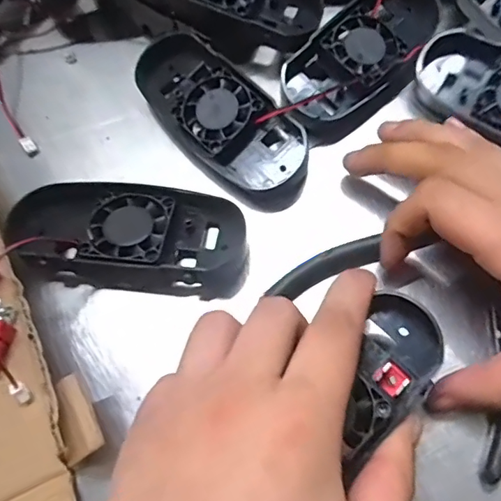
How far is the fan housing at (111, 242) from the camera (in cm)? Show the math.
Edge pixels: (5, 225), (249, 250)
True size ≈ 12.3 cm
Size in pixels = √((249 - 5)² + (250 - 225)²) = 245 px
Focal length ≈ 500 px
Distance = focal length × true size / size in pixels = 500 × 12.3 / 245 = 25.1 cm
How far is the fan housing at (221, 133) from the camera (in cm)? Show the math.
Edge pixels: (146, 48), (301, 194)
True size ≈ 11.9 cm
Size in pixels = √((301 - 146)² + (194 - 48)²) = 213 px
Distance = focal length × true size / size in pixels = 500 × 11.9 / 213 = 27.9 cm
